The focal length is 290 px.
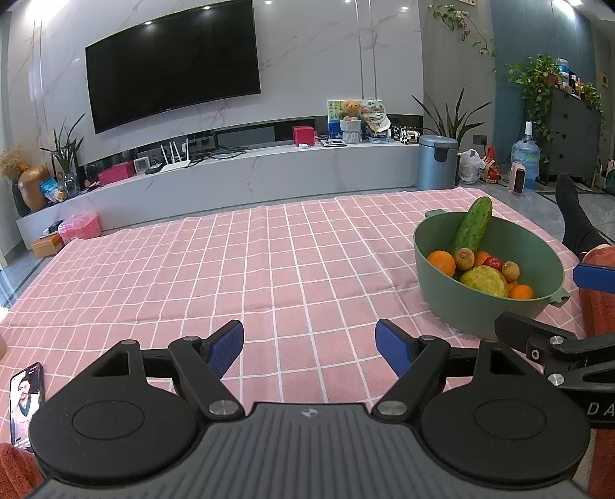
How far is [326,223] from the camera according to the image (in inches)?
21.16

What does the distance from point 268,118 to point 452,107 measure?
144.1cm

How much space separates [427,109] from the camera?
1826mm

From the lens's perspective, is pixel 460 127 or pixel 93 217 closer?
pixel 93 217

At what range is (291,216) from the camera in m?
0.576

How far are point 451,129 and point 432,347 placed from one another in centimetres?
217.8

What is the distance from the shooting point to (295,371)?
265 millimetres

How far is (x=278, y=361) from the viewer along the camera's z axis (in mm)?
276

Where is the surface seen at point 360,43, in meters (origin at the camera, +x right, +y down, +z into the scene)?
(0.356, -1.443, 1.538)

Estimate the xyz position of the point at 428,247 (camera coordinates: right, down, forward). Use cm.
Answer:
(15.8, -1.0, 35.4)

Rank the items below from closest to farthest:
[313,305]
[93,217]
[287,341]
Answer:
[287,341] < [313,305] < [93,217]

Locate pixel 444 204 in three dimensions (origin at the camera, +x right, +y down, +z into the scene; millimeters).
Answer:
(308, -117, 591)

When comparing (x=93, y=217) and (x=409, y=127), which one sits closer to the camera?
(x=93, y=217)

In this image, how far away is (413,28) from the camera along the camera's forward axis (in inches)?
58.39

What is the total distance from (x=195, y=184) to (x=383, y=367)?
1689 millimetres

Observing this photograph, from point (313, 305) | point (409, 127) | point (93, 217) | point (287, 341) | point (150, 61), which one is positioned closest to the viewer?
point (287, 341)

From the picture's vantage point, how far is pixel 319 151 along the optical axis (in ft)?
5.486

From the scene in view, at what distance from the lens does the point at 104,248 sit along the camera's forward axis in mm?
534

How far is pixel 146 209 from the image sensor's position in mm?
1678

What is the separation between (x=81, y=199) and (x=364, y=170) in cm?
200.1

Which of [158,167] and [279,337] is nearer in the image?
[279,337]

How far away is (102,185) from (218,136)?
947mm

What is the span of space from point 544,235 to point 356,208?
42.0cm
